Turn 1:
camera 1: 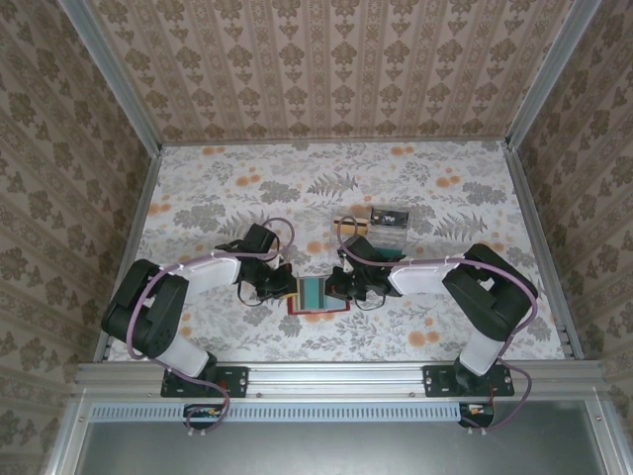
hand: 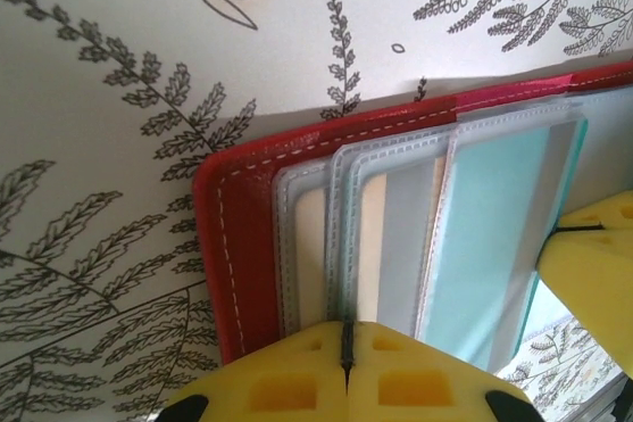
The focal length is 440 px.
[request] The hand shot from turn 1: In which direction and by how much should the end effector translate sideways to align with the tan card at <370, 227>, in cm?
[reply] 0.5 centimeters right
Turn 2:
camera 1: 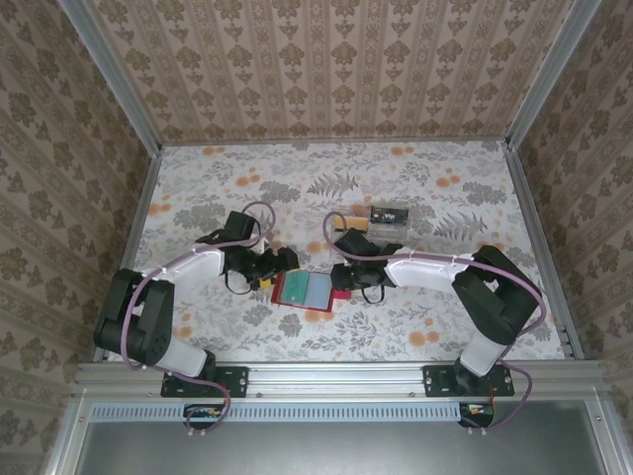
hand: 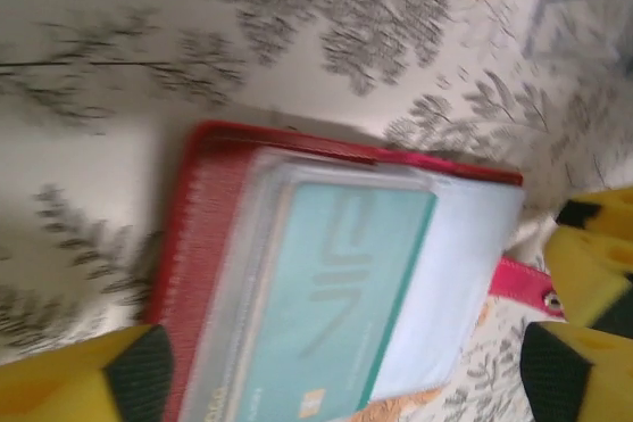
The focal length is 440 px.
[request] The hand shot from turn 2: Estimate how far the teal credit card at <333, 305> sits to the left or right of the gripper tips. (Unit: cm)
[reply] 0.3 centimeters left
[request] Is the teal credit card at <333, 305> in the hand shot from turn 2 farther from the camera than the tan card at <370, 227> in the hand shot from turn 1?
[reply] yes
